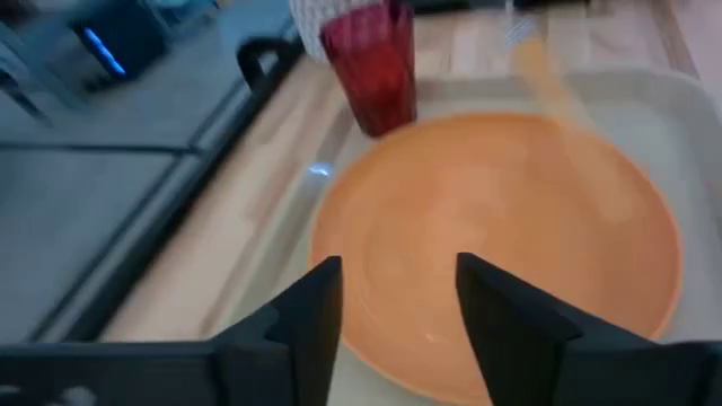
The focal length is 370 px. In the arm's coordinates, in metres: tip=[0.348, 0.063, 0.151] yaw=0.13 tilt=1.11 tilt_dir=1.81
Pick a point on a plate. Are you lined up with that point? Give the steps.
Plate: pixel (495, 236)
Where the gripper would land if it went straight down: (433, 392)
Gap right in the image ≈ 0.059 m
Gap up in the image ≈ 0.112 m
Image right, in the arm's axes = (cos(yaw), sin(yaw)) = (cos(0.13), sin(0.13)) = (0.992, 0.130)
Image up, in the arm's axes = (-sin(yaw), cos(yaw)) = (-0.130, 0.992)
Move = gap right × image right + gap up × image up = 0.059 × (0.992, 0.130) + 0.112 × (-0.130, 0.992) = (0.044, 0.119) m
New position = tip + move = (0.348, 0.063) + (0.044, 0.119) = (0.392, 0.182) m
Distance to move = √(0.044² + 0.119²) = 0.127 m
Lined up (within 0.02 m)? 0.127 ≥ 0.02, so no
